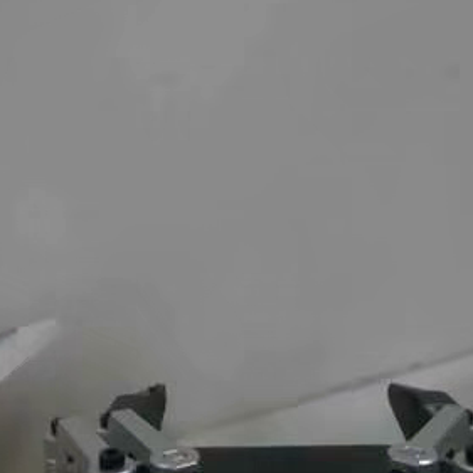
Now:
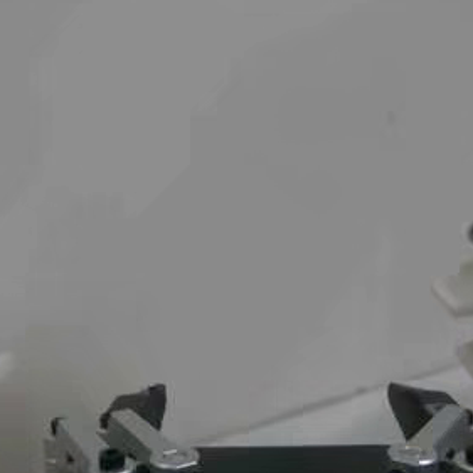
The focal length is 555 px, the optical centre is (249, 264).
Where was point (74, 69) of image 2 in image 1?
[120, 22]
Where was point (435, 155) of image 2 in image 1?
out of view
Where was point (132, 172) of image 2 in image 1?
[179, 130]
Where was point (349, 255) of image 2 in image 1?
[408, 218]
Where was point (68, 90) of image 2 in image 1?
[113, 43]
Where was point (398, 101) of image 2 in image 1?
[465, 51]
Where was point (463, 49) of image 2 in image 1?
out of view
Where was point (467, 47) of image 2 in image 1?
out of view
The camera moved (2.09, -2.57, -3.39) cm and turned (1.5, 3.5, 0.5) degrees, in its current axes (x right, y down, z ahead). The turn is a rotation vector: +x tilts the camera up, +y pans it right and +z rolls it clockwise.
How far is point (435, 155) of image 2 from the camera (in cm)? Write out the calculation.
Match in image 1: out of view, so can't triangulate
Estimated depth ≈ 67.2 cm
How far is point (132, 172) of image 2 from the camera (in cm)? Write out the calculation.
Match in image 1: (179, 130)
Lens distortion: small
Corrected for the turn = (179, 130) rotated by (-1.5, -3.5, -0.5) degrees = (144, 145)
Disparity in y = 145 − 172 = -27 px
Pixels from centre = 145 − 264 = -119 px
Depth = (focal length × move down − pixels from centre × move ahead) ÷ disparity = (555 × (-2.57) − (-119) × (-3.39)) ÷ (-27) = (-1426.35 − 403.41) ÷ (-27) = -1829.76 ÷ (-27) = 67.8 cm
